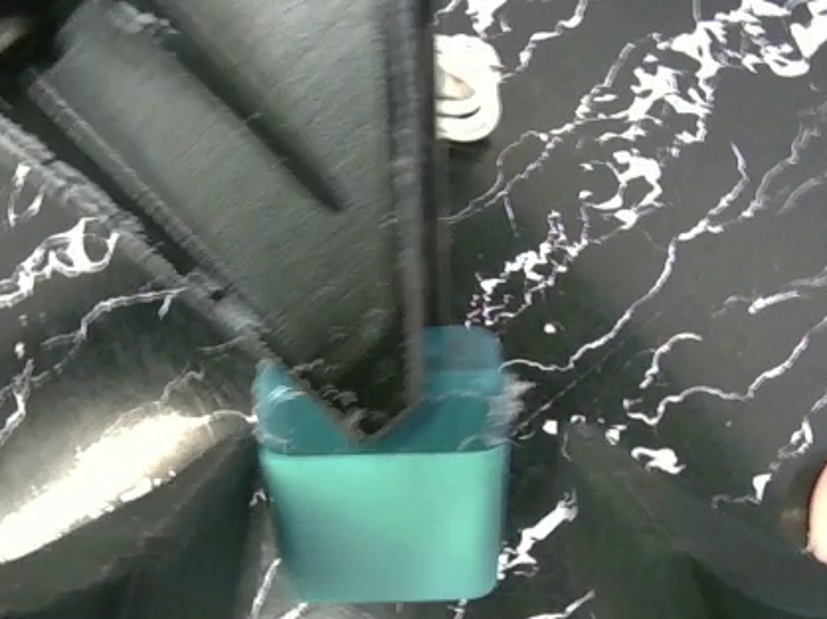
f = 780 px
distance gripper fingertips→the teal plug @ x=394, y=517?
0.02 m.
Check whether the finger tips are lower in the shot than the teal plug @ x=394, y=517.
No.
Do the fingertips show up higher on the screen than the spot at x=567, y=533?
Yes.
